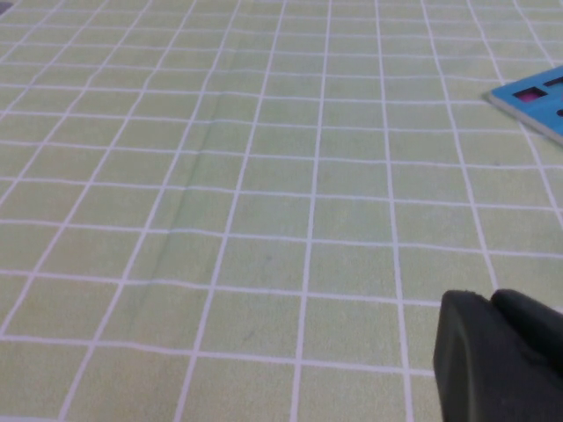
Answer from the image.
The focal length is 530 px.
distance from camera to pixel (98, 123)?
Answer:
I'd say 490 millimetres.
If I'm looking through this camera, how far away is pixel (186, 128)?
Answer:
Roughly 478 millimetres from the viewpoint.
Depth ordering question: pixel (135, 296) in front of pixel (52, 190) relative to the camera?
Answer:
Yes.
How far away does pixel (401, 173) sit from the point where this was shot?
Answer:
Approximately 413 millimetres.
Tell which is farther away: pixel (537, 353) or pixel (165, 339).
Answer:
Pixel (165, 339) is deeper.
